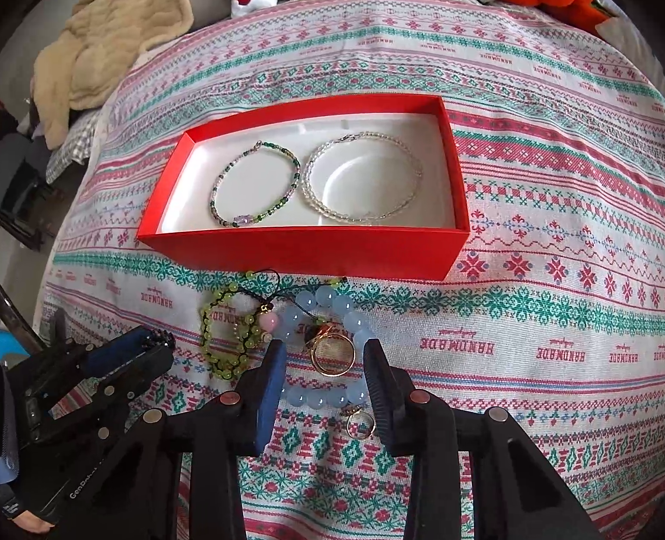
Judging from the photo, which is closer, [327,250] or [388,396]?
[388,396]

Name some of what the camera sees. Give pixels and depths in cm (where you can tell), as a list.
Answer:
- red box [300,251]: 12.8 cm
- pale blue bead bracelet [324,297]
- green beaded bracelet [244,221]
- beige blanket [117,44]
- yellow-green corded bracelet [206,333]
- gold ring [332,371]

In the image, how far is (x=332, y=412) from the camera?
0.133 meters

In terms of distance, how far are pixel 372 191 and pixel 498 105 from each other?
165 mm

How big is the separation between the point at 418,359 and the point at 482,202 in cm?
10.9

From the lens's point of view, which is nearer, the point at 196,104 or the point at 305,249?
the point at 305,249

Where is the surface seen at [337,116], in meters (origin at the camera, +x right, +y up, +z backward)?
(0.003, 0.097, -0.148)

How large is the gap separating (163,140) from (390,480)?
0.384 metres

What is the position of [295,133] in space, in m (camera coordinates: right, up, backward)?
(-0.023, 0.089, -0.155)

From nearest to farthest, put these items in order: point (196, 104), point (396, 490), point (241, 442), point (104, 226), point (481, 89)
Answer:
point (241, 442) → point (396, 490) → point (481, 89) → point (104, 226) → point (196, 104)

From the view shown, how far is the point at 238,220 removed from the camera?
0.136 meters

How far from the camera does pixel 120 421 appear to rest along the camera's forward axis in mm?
90

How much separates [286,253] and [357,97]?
4.03 inches

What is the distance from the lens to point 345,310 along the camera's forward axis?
146 mm

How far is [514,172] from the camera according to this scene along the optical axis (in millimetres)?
153

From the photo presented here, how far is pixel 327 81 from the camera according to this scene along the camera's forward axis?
20.4cm

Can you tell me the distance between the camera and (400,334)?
5.32 inches

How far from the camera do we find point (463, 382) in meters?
0.119
